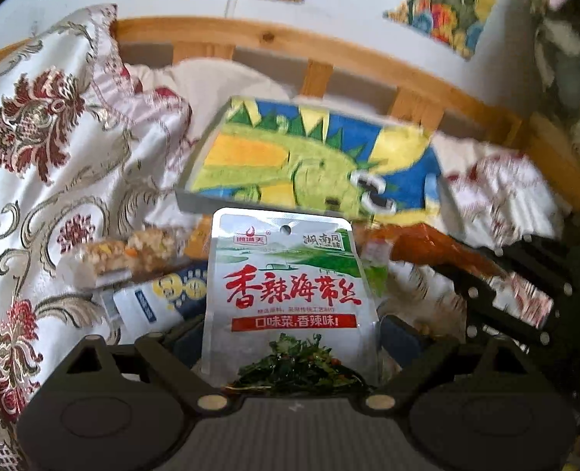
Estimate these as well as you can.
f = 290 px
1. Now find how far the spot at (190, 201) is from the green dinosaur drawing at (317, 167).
18.9 cm
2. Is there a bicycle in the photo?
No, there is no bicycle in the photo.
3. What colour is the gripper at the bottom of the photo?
Black
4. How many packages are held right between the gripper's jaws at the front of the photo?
One package is held between the jaws.
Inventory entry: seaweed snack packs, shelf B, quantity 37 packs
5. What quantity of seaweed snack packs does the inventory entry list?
37 packs
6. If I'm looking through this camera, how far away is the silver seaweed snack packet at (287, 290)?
15.3 cm
